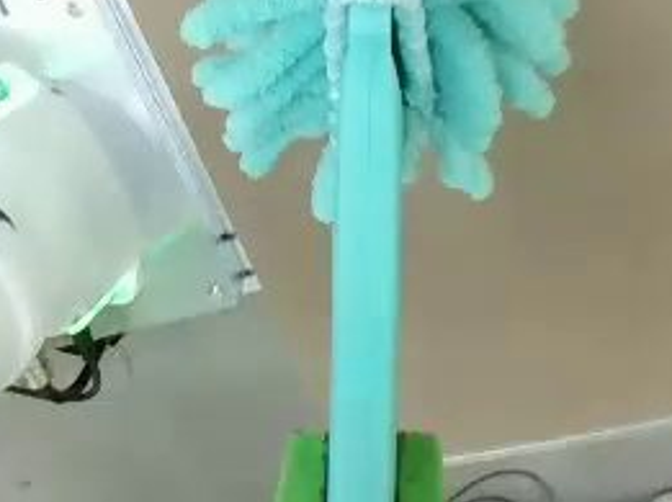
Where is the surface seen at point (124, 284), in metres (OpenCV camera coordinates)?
(-0.149, 0.024, 0.646)

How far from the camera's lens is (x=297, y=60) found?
0.456ft

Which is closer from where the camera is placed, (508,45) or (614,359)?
(508,45)

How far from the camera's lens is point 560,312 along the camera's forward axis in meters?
0.436

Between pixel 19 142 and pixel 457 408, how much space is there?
29.1cm

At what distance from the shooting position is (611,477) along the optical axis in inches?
60.81

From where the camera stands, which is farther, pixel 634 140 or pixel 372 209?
pixel 634 140

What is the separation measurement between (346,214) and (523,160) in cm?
29.2

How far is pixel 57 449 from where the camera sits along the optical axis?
5.595ft

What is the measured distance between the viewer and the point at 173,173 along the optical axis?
0.596 meters

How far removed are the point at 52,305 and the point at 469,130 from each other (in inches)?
15.78

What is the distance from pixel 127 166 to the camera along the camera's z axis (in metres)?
0.581

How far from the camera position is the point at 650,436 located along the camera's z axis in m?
1.489

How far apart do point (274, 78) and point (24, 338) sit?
14.81 inches

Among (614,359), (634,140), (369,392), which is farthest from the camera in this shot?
(614,359)

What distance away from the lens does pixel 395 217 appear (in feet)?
0.410

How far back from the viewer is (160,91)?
0.577 metres

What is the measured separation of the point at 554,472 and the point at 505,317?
1.211 metres

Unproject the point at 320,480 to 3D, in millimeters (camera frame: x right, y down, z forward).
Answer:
(-2, 33, 129)

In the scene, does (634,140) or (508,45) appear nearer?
(508,45)

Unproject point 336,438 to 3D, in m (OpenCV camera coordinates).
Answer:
(0.000, 0.025, 0.123)

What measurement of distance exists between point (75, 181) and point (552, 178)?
27.9cm

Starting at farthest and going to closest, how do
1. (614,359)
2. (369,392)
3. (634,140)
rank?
(614,359) → (634,140) → (369,392)
